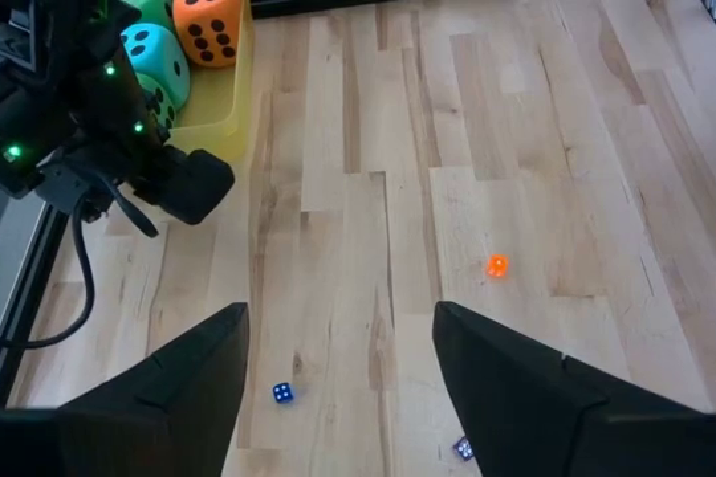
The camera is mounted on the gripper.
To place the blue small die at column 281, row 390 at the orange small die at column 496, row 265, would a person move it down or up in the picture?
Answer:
up
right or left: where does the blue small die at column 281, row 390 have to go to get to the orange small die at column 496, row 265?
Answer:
right
